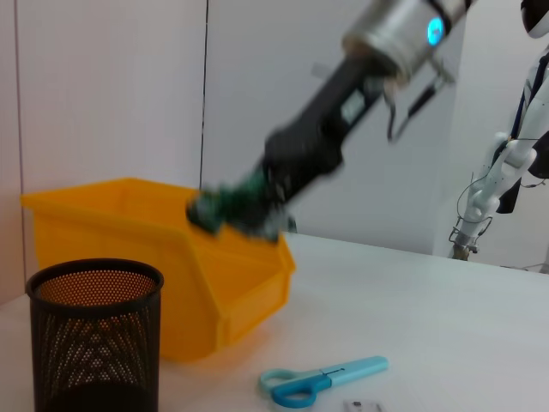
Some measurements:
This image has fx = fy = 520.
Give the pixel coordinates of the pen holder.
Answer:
(93,335)
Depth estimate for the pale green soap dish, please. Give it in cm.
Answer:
I'd need a view that shows the pale green soap dish, and this one doesn't.
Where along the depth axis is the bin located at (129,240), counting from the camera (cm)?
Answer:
43 cm.
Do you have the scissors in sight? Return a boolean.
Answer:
True
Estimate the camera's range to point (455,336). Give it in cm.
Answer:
53 cm.
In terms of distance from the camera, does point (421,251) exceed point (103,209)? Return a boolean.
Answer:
True
